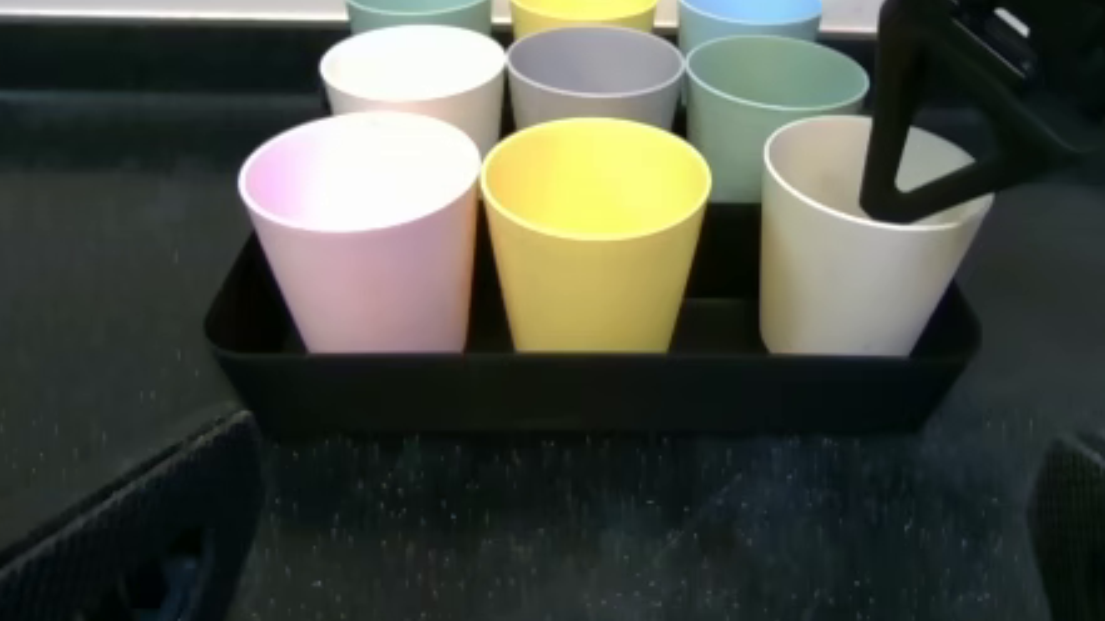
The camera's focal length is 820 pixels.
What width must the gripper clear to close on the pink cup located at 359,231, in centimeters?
6.4 cm
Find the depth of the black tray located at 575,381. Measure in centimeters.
26.1 cm
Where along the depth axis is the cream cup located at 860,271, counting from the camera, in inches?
10.0 in
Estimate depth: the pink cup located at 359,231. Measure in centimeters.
22.9 cm
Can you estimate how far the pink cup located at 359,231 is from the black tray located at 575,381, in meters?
0.083 m
